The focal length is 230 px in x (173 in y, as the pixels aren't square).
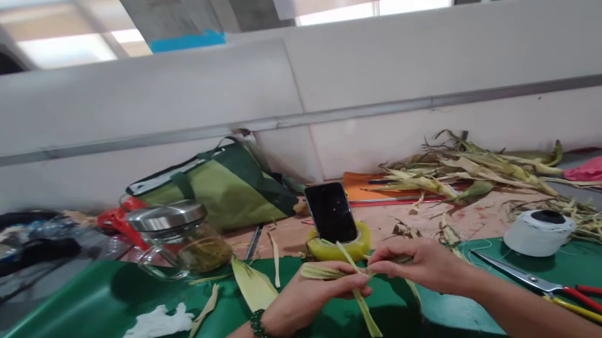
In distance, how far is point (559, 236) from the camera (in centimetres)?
26.3

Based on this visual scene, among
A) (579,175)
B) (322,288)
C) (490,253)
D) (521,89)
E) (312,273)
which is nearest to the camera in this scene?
(322,288)

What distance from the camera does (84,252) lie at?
0.652m

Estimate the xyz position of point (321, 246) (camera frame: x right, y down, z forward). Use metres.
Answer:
(0.036, 0.188, 0.388)

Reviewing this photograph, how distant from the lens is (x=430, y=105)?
587 millimetres

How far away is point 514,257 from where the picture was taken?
0.976ft

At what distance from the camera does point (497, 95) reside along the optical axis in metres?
0.582

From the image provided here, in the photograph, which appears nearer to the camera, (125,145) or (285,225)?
(285,225)

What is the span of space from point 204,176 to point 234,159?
87 millimetres

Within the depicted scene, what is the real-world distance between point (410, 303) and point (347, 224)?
0.195 metres

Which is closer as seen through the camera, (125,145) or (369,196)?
(369,196)

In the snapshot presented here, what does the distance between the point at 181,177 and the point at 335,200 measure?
29.2 centimetres

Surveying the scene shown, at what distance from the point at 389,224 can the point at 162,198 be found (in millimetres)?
461

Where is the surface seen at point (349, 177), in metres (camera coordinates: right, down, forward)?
(0.160, 0.036, 0.740)

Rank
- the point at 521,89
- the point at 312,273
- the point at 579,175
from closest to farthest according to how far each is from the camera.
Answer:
the point at 312,273
the point at 579,175
the point at 521,89

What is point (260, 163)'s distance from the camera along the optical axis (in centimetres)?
71.0

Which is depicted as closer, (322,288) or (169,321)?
(322,288)

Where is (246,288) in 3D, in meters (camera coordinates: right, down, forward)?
(-0.089, 0.253, 0.341)

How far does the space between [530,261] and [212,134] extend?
30.35 inches

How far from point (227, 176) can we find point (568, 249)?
65.4 cm

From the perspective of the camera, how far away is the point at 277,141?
68.8cm

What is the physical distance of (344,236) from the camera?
400 millimetres

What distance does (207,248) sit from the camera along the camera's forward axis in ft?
1.450
